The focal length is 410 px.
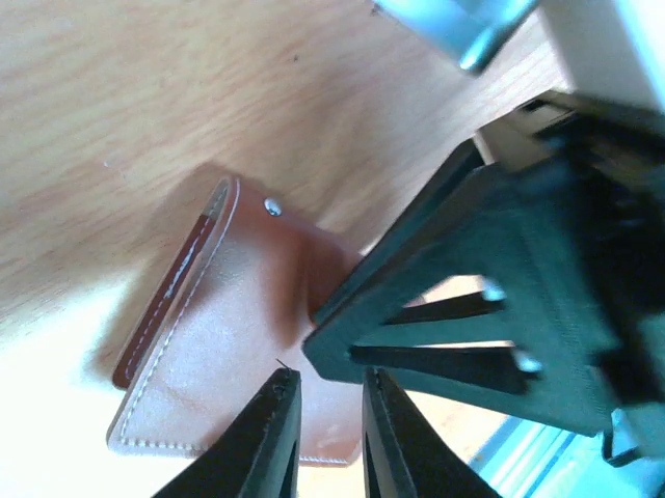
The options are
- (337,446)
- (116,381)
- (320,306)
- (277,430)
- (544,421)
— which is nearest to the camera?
(277,430)

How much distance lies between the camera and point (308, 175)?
14.2 centimetres

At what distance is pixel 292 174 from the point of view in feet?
0.46

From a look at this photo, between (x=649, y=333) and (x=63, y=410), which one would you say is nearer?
(x=649, y=333)

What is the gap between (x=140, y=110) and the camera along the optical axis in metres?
0.11

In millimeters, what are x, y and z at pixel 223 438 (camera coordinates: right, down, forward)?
(-16, 30, 63)

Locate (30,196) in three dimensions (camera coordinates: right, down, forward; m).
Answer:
(-0.074, -0.012, 0.099)

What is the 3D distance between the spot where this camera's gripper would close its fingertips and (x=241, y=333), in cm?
4.5

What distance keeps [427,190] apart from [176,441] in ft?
0.35

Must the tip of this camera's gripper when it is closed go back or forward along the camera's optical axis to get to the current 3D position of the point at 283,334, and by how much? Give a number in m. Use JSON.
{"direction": "forward", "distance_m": 0.043}

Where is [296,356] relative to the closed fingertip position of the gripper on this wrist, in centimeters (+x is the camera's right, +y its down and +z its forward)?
(-1.2, 0.5, 4.9)

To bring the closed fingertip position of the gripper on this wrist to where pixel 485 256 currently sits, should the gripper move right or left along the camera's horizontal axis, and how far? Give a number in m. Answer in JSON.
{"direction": "right", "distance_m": 0.031}

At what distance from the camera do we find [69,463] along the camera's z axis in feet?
0.40

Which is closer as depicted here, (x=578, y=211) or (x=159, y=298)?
(x=578, y=211)

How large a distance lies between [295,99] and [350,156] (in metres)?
0.03

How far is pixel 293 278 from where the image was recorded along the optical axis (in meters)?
0.14

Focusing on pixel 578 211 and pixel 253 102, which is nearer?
pixel 578 211

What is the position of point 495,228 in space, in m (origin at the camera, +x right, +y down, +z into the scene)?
(0.032, -0.003, 0.079)

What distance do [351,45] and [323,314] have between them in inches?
3.67

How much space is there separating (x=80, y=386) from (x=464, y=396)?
0.357ft

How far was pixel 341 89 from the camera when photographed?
14.1cm

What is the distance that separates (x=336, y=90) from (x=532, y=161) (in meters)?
0.08

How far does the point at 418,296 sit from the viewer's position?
0.319ft

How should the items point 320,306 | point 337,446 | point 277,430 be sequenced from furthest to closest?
point 337,446 > point 320,306 > point 277,430

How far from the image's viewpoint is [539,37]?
19.4cm

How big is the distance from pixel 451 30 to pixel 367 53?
0.238ft

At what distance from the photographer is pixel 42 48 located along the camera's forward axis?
0.09m
